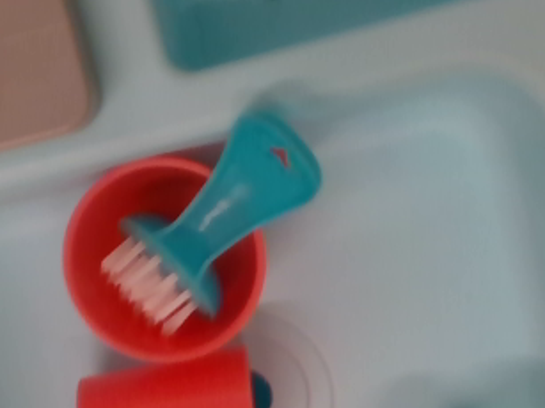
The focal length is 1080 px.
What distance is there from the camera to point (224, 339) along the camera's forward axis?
1.014ft

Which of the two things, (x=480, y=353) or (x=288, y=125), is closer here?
(x=288, y=125)

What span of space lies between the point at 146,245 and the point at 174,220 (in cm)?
2.3

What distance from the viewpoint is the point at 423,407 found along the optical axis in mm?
346

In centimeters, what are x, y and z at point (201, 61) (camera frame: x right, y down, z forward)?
(-2.0, -3.9, 30.4)

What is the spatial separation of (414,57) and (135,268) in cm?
10.1

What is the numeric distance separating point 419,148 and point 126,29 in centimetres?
10.4

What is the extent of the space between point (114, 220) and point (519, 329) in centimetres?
13.1

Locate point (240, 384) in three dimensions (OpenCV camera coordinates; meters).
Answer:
(-0.009, 0.053, 0.317)

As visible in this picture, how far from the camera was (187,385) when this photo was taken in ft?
1.047

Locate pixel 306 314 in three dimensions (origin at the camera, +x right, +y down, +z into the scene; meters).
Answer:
(0.011, 0.036, 0.346)

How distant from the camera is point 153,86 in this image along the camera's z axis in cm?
28.5

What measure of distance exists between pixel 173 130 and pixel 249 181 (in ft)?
0.080

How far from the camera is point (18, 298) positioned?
0.348 meters

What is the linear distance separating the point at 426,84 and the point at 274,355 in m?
0.104

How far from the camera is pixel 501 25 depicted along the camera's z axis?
0.926ft

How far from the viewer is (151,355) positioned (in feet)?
1.012

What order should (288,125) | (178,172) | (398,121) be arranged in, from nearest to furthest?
1. (288,125)
2. (178,172)
3. (398,121)

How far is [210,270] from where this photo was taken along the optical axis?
31.6 cm

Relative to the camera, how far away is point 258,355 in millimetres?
348

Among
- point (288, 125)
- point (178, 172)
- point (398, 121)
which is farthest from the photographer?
point (398, 121)

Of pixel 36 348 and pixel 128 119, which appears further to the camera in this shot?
pixel 36 348
